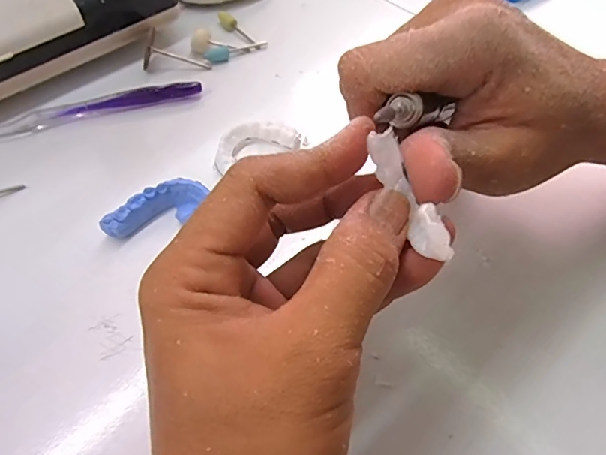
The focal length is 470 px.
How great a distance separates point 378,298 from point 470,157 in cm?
7.3

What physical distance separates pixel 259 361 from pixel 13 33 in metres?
0.271

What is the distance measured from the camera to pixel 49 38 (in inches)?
11.48

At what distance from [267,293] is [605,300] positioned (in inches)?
7.48

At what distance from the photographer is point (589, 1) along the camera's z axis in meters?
0.507

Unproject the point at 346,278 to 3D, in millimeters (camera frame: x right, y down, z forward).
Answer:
(13, 15, 139)

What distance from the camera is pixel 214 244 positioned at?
0.151m

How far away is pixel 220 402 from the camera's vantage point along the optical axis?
0.126 meters

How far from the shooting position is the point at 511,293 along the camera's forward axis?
25.4 cm

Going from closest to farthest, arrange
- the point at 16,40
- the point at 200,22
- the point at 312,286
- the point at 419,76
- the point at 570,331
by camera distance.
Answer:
1. the point at 312,286
2. the point at 419,76
3. the point at 570,331
4. the point at 16,40
5. the point at 200,22

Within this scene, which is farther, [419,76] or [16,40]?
[16,40]

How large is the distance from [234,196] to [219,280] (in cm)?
2.8

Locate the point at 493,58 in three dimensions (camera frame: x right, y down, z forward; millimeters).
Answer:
(70, -62, 177)

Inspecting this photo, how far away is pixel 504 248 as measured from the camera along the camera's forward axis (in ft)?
0.872

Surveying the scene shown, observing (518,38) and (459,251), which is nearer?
(518,38)

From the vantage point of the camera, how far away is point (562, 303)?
0.254m

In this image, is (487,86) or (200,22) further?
(200,22)

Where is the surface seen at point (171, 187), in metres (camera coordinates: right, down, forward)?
(-0.075, -0.023, 0.262)

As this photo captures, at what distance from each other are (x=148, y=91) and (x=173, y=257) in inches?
7.91

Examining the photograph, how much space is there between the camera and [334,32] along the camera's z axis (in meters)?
0.377

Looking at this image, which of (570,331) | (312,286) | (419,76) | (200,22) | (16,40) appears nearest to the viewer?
(312,286)

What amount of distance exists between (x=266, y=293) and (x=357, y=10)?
0.306 meters

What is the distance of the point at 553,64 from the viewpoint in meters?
0.186
